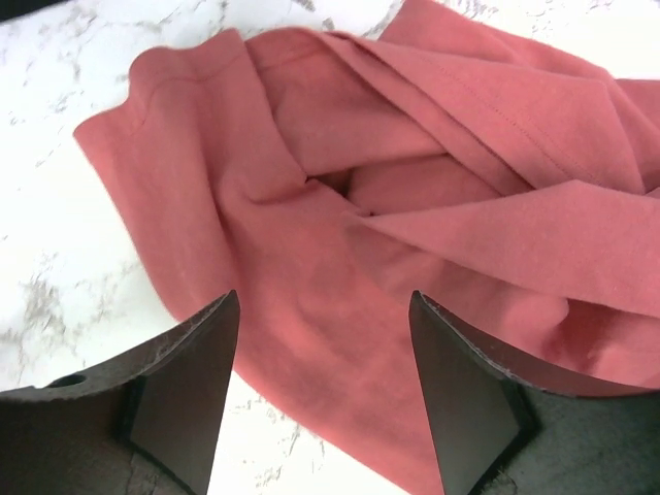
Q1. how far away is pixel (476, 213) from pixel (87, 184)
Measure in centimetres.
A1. 21.5

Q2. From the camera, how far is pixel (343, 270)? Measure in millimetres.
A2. 211

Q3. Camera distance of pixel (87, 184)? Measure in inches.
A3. 9.2

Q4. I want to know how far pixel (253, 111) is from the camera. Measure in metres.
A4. 0.212

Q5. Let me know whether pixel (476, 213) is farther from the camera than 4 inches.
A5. yes

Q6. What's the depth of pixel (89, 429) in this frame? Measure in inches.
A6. 2.3

